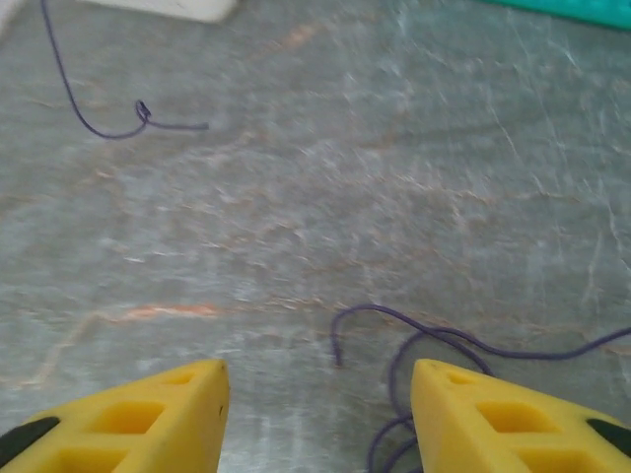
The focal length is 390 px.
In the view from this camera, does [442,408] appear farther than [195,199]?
No

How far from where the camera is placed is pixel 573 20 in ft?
0.570

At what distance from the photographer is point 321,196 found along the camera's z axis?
0.182 meters

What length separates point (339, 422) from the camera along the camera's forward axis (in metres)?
0.142

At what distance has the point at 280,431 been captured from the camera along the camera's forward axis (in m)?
0.148

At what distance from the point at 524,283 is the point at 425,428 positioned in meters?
0.079

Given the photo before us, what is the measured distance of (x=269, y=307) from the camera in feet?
0.554

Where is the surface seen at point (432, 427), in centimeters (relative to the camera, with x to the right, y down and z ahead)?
(2.4, 4.1, 8.0)

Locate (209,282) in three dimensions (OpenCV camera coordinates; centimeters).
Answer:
(-5.3, 2.3, 18.4)

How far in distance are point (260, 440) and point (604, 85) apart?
0.200 metres

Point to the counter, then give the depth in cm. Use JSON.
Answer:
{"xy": [394, 149], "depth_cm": 17.9}

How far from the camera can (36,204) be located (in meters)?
0.251

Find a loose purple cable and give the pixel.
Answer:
(427,331)

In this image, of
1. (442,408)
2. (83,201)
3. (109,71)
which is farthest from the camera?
(109,71)

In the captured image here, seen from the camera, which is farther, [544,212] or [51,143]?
[51,143]

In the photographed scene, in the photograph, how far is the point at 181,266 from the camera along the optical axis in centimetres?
19.3

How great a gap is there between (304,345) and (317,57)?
15.8 cm

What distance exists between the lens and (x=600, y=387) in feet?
0.398

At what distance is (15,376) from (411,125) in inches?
9.45
